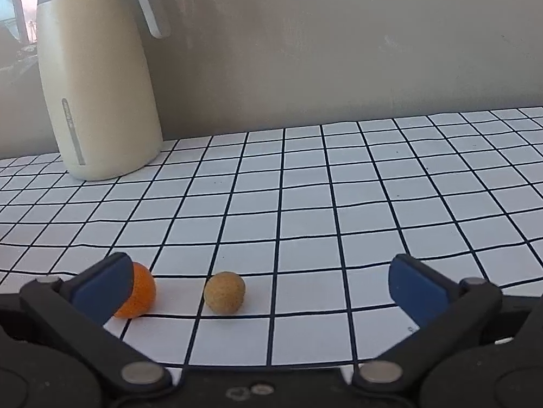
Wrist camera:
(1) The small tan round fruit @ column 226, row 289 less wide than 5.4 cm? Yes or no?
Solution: yes
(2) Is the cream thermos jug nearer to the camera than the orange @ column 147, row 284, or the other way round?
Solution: the orange
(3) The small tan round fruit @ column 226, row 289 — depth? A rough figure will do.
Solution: 23 cm
